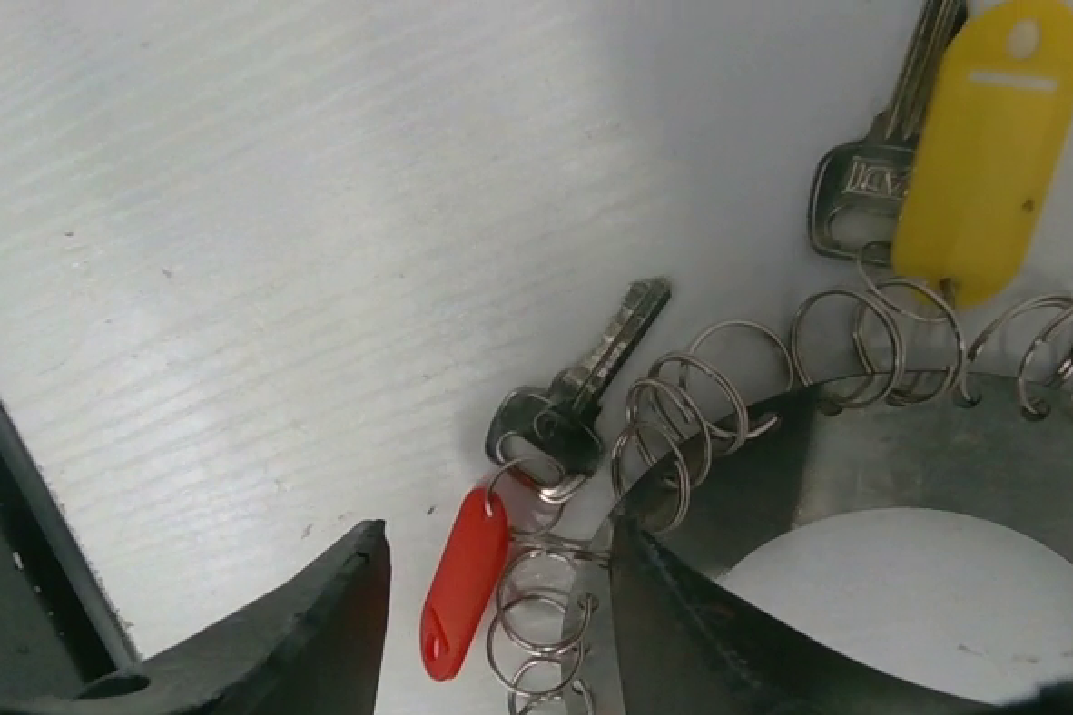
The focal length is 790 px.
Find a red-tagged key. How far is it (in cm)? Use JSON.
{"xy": [474, 554], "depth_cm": 17.5}
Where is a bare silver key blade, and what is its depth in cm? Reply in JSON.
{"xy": [865, 167], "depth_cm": 13.5}
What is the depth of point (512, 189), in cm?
15.2
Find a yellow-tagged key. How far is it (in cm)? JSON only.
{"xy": [1015, 64], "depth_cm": 12.4}
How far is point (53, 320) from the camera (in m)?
0.19
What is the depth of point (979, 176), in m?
0.13
